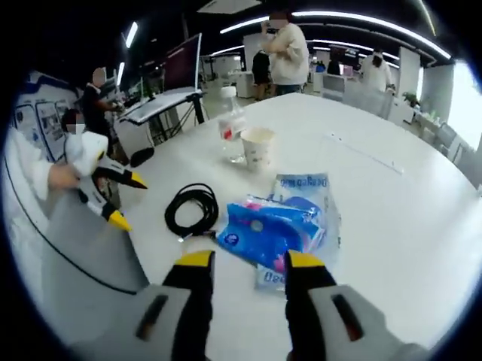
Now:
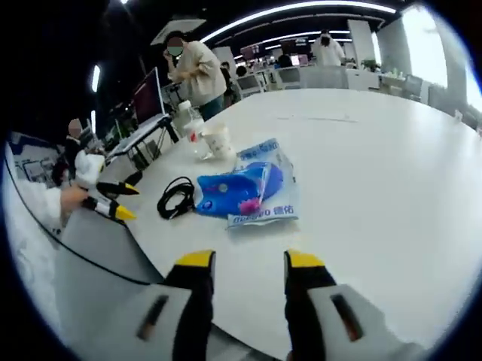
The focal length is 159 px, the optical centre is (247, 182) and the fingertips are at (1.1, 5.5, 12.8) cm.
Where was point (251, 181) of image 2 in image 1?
[294, 232]
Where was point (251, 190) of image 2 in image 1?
[292, 241]
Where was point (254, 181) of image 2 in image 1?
[298, 233]
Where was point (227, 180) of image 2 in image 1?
[264, 220]
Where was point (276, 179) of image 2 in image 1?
[320, 232]
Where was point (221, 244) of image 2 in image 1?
[243, 297]
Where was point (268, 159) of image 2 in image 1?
[313, 196]
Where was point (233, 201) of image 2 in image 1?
[267, 248]
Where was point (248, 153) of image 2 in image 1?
[292, 180]
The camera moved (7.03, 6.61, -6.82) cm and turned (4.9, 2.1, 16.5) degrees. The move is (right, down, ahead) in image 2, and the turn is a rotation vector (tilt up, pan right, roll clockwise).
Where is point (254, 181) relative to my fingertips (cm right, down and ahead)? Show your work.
Match in image 1: (298, 233)
Lens distortion: too large to triangulate
Depth ≈ 25.5 cm
Right of the camera = (x − centre x) × depth ÷ focal length = (254 − 247) × 25.5 ÷ 159 = 1.1 cm
Down from the camera = (y − centre y) × depth ÷ focal length = (181 − 182) × 25.5 ÷ 159 = -0.2 cm
Offset = (right, down, depth) − fingertips = (1.1, -0.2, 25.5) − (1.1, 5.5, 12.8) = (0.0, -5.7, 12.7) cm
Between the fingers? no
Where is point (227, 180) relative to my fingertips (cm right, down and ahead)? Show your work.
Match in image 1: (264, 220)
Lens distortion: small
Without the rotation = (264, 220) rotated by (-4.9, -2.1, -16.5) degrees = (271, 229)
Disparity in y = 229 − 180 = 49 px
Pixels from centre = 229 − 182 = 47 px
Depth = (focal length × move down − pixels from centre × move ahead) ÷ disparity = (159 × 6.61 − 47 × (-6.82)) ÷ 49 = (1050.99 − (-320.54)) ÷ 49 = 1371.53 ÷ 49 = 28.0 cm
Right of the camera ≈ -3.7 cm
Down from the camera ≈ -0.4 cm
Offset = (right, down, depth) − fingertips = (-3.7, -0.4, 28.0) − (1.1, 5.5, 12.8) = (-4.8, -5.9, 15.2) cm
Between the fingers? no
